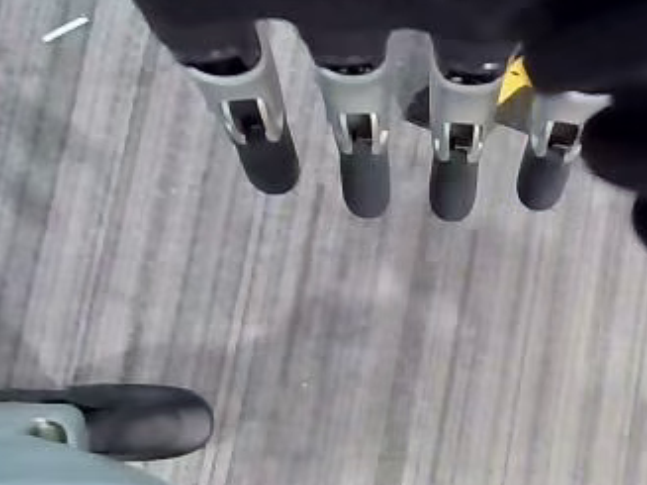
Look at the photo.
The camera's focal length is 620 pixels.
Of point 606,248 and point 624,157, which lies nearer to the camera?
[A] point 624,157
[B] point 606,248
[A] point 624,157

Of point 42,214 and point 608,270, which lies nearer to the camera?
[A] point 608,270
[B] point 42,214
[B] point 42,214

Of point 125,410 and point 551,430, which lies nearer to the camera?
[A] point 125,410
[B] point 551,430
[A] point 125,410

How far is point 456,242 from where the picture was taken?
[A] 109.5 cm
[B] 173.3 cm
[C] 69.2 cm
[C] 69.2 cm

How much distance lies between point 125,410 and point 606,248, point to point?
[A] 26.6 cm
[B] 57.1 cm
[B] 57.1 cm

